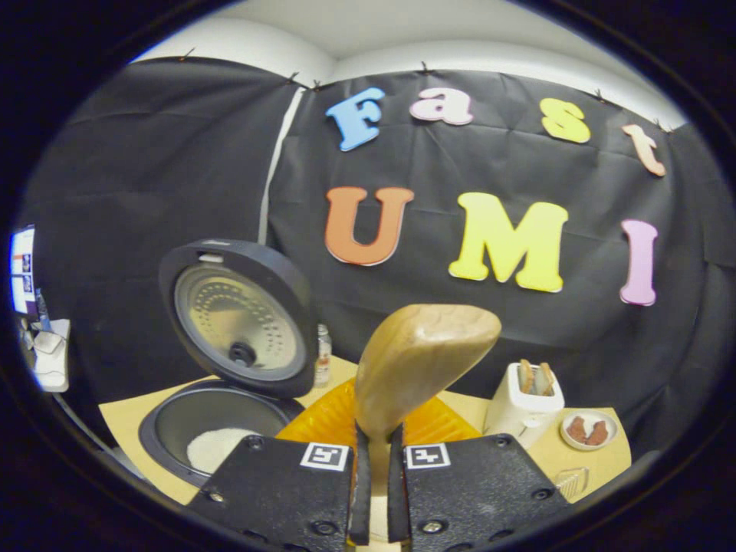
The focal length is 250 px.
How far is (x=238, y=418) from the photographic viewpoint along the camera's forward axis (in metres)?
0.29

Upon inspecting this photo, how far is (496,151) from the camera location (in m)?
0.64

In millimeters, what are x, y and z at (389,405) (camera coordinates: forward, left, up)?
(77, -7, -53)

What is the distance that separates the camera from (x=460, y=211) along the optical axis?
2.309 feet

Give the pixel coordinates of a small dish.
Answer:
(586, 429)

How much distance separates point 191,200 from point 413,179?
2.586 ft

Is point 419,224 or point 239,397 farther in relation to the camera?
point 419,224

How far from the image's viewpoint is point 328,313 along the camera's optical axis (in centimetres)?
88.4

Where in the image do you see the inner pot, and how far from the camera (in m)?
(210,422), 0.272 m

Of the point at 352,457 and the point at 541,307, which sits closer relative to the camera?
the point at 352,457

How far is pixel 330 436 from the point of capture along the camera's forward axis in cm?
8.2

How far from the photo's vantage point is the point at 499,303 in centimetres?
65.9

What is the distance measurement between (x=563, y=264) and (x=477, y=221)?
31.4 cm

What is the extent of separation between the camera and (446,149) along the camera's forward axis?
709 mm

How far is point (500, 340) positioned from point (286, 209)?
36.10 inches

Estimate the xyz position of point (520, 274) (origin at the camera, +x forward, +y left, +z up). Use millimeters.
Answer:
(636, -458, 8)

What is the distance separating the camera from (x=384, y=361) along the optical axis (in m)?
0.07

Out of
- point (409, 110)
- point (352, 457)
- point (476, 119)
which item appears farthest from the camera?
point (409, 110)

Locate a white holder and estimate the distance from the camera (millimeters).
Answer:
[520, 405], 332 millimeters

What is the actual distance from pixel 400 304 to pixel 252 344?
21.66 inches

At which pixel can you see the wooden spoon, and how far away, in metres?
(417,364), 0.069 metres
